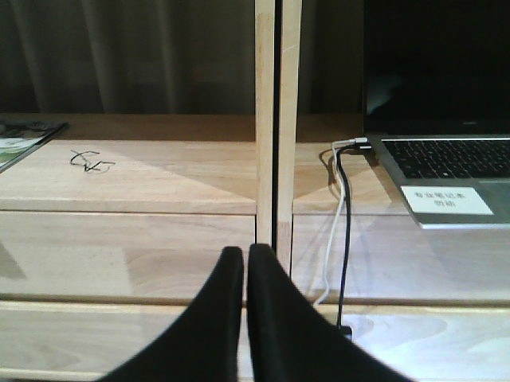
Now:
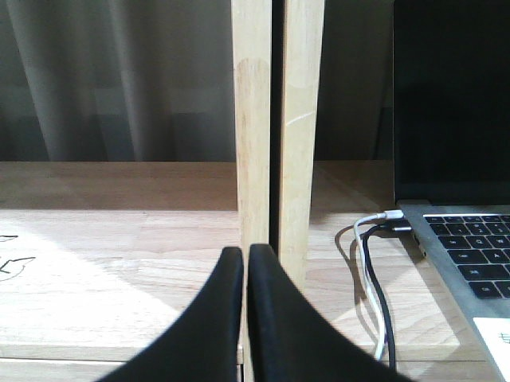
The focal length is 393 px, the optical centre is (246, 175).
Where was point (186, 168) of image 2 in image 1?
[211, 118]
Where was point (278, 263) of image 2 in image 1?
on the gripper
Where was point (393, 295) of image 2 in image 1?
[353, 181]
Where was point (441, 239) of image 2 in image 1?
[391, 151]
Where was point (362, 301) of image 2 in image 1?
[333, 183]
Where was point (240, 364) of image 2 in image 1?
[254, 214]
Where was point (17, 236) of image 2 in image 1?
[99, 153]
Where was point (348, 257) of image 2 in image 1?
[327, 164]
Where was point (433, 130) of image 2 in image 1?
[391, 82]
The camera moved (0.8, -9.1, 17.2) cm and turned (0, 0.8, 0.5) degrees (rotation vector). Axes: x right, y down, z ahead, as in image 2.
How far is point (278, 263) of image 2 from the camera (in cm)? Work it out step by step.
In image 1: it moves with the camera, so can't triangulate
Estimated depth: about 10.5 cm
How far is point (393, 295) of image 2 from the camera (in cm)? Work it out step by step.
In image 1: (353, 181)
Lens distortion: small
Corrected for the turn = (353, 181) rotated by (0, -0.8, -0.5) degrees = (347, 180)
Shift in y = 180 - 295 = -115 px
Pixels from centre = 180 - 175 = 5 px
Depth = (focal length * move down - pixels from centre * move ahead) / shift = (393 * (-9.1) - 5 * 17.2) / (-115) = (-3576.3 - 86) / (-115) = -3662.3 / (-115) = 31.8 cm
